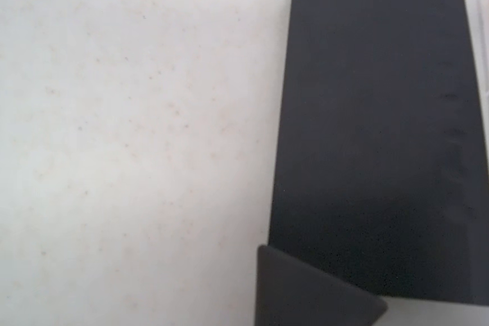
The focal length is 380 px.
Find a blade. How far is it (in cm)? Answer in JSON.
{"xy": [383, 213], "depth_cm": 11.9}
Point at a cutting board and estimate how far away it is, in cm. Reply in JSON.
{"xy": [4, 75], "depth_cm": 13.1}
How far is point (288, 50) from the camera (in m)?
0.13
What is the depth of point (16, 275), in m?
0.11
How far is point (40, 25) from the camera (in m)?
0.14
